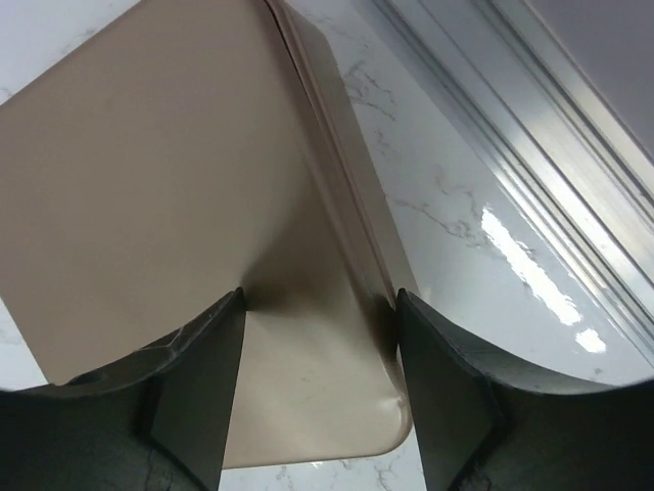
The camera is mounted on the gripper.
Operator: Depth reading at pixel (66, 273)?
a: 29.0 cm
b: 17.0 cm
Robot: b
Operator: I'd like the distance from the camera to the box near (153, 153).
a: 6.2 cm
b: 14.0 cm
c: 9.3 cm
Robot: b
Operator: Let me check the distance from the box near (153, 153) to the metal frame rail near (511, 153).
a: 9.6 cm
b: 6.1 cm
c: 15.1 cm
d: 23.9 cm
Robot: c
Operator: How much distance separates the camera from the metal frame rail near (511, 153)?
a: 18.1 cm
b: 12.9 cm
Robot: a
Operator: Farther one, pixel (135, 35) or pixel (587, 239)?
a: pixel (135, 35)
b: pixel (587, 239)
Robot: b
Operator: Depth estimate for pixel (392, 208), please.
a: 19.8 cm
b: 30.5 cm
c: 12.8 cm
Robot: a
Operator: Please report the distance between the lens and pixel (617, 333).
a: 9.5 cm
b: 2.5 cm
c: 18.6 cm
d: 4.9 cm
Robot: c
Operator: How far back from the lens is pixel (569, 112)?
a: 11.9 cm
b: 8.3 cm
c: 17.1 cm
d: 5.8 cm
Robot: c
